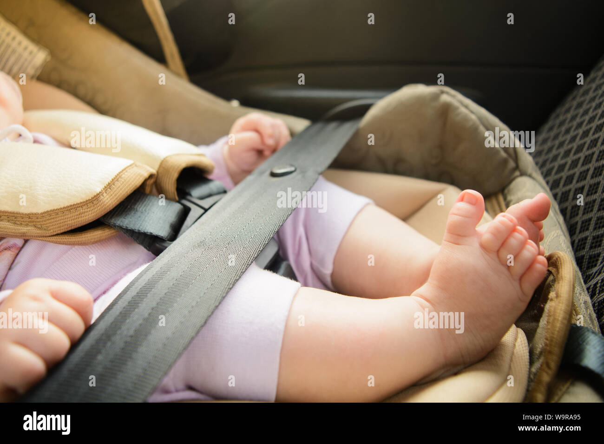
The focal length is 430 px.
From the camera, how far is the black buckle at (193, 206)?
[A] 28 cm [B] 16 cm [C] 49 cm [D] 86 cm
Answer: A
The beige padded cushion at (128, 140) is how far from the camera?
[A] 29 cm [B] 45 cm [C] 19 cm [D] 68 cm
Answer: A
